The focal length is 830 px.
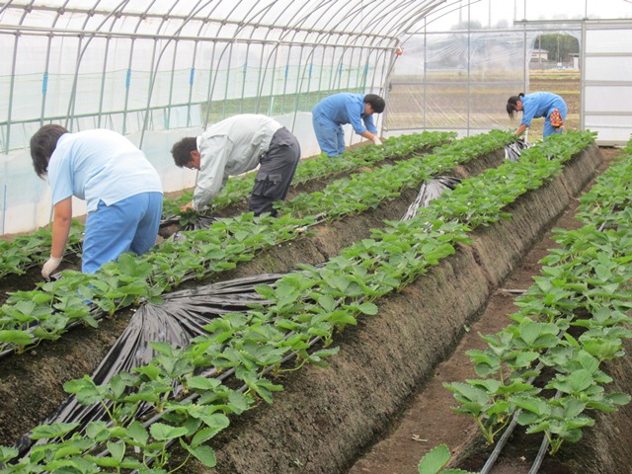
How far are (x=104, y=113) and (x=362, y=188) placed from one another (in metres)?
4.33

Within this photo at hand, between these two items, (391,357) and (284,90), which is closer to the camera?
(391,357)

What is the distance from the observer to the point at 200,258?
16.9 feet

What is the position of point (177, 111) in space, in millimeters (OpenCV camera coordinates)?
(-2032, -1844, 12219)

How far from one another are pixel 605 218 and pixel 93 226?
13.1ft

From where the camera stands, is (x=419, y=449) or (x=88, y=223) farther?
(x=88, y=223)

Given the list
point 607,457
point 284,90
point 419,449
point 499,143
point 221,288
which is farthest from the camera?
point 284,90

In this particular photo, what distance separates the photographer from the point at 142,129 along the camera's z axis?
36.9ft

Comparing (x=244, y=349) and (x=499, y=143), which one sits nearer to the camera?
(x=244, y=349)

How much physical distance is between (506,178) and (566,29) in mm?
10663

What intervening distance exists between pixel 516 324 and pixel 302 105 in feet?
39.5

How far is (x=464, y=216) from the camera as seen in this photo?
720cm

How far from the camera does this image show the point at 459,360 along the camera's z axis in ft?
17.5

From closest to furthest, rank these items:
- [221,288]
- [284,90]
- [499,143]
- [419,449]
[419,449] → [221,288] → [499,143] → [284,90]

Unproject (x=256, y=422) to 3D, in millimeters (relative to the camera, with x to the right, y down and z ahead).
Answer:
(-238, 739, 3328)

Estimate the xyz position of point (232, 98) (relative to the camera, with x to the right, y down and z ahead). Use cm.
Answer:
(-136, -226, 1357)

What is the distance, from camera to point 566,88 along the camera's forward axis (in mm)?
18359

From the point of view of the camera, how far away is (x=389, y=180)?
849cm

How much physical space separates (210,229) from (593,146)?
1098 centimetres

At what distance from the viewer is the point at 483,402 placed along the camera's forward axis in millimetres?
3150

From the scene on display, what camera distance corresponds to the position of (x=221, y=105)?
524 inches

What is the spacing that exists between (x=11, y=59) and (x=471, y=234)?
211 inches

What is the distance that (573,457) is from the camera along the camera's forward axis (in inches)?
120
